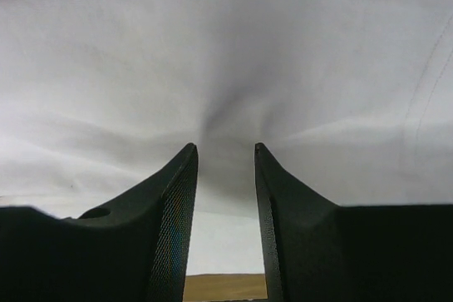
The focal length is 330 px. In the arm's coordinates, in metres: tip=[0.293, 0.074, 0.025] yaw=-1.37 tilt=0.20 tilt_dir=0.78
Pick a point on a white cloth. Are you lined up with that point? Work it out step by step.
White cloth: at (350, 56)
Spot straight below the gripper: (227, 130)
Gap right in the picture ≈ 0.049 m
Gap up in the picture ≈ 0.045 m
Picture right, in the arm's axes = (cos(yaw), sin(yaw)) = (cos(-1.37), sin(-1.37)) = (0.199, -0.980)
Picture up, in the arm's axes = (-sin(yaw), cos(yaw)) = (0.980, 0.199)
Move = gap right × picture right + gap up × picture up = 0.049 × (0.199, -0.980) + 0.045 × (0.980, 0.199) = (0.054, -0.039) m
New position = tip + move = (0.293, 0.074) + (0.054, -0.039) = (0.347, 0.035) m
Length of the move = √(0.054² + (-0.039)²) = 0.067 m
Lined up (within 0.02 m)? 0.067 ≥ 0.02, so no
